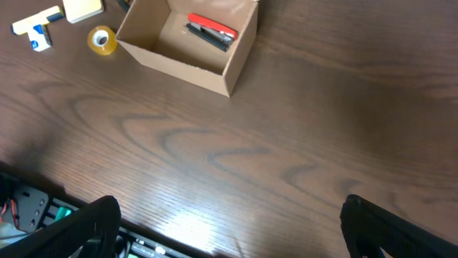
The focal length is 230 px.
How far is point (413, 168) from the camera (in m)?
0.38
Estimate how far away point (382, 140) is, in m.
0.40
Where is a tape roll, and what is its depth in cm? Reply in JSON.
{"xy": [102, 43], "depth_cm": 47.3}
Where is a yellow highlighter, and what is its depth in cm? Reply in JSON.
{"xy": [51, 14], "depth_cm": 48.7}
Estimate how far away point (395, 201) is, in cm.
37.8
